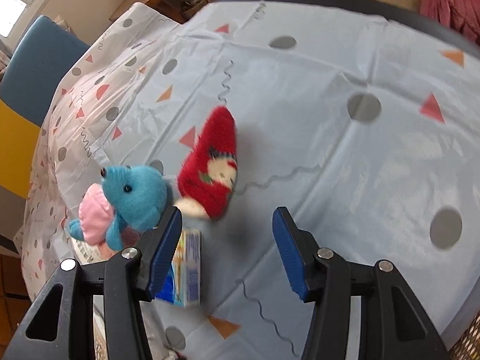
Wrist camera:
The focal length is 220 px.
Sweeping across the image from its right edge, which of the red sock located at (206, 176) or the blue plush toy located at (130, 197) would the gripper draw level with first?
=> the red sock
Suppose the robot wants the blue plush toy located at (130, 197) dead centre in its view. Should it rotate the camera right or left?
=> left
